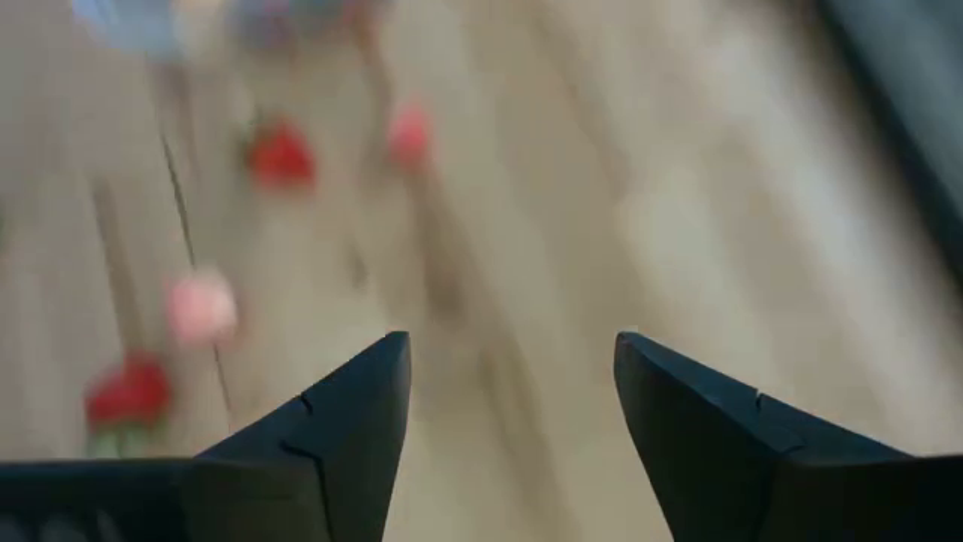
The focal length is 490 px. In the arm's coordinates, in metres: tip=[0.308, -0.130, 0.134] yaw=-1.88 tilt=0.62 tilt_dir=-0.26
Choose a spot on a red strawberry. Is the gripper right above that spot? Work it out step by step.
Red strawberry: pixel (128, 399)
Where the gripper would land: (510, 381)
Offset right in the image ≈ -0.194 m
Offset up in the image ≈ -0.011 m
Image right, in the arm's axes = (cos(yaw), sin(yaw)) = (cos(-1.88), sin(-1.88)) = (-0.304, -0.953)
Image up, in the arm's axes = (-sin(yaw), cos(yaw)) = (0.953, -0.304)
Move = offset right × image right + offset up × image up = -0.194 × (-0.304, -0.953) + (-0.011) × (0.953, -0.304) = (0.048, 0.188) m
Goal = tip + move = (0.308, -0.130) + (0.048, 0.188) = (0.356, 0.058) m
Length of the move = √(0.048² + 0.188²) = 0.194 m
Lined up (within 0.02 m)? 0.194 ≥ 0.02, so no
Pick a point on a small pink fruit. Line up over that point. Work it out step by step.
Small pink fruit: pixel (202, 306)
Where the gripper would land: (510, 381)
Offset right in the image ≈ -0.161 m
Offset up in the image ≈ 0.038 m
Image right, in the arm's axes = (cos(yaw), sin(yaw)) = (cos(-1.88), sin(-1.88)) = (-0.304, -0.953)
Image up, in the arm's axes = (-sin(yaw), cos(yaw)) = (0.953, -0.304)
Move = offset right × image right + offset up × image up = -0.161 × (-0.304, -0.953) + 0.038 × (0.953, -0.304) = (0.085, 0.142) m
Goal = tip + move = (0.308, -0.130) + (0.085, 0.142) = (0.393, 0.012) m
Length of the move = √(0.085² + 0.142²) = 0.165 m
Lined up to begin with (within 0.02 m)? 0.165 ≥ 0.02, so no
